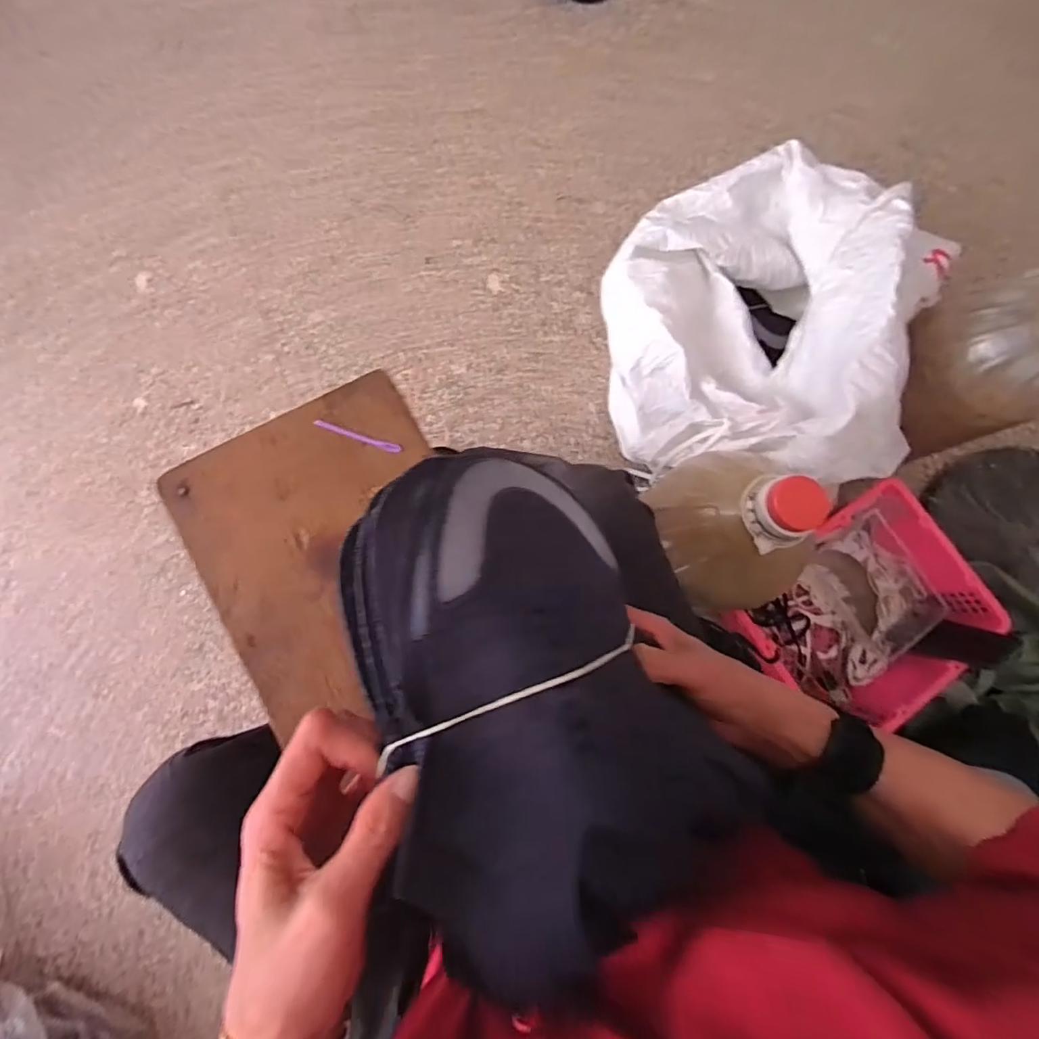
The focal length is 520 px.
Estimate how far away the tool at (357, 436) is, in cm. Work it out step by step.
Opposite edges: (313, 422), (401, 451)
Actual size across the line of sight ~ 8.7 cm
Apparent size = sqrt((401 - 313)**2 + (451 - 422)**2) = 93 px
Depth = focal length * actual size / apparent size = 520 * 8.7 / 93 = 48.6 cm
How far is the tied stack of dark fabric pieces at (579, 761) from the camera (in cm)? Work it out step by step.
Opposite edges: (419, 462), (625, 939)
Actual size across the line of sight ~ 28.5 cm
Apparent size = sqrt((625 - 419)**2 + (939 - 462)**2) = 520 px
Depth = focal length * actual size / apparent size = 520 * 28.5 / 520 = 28.5 cm
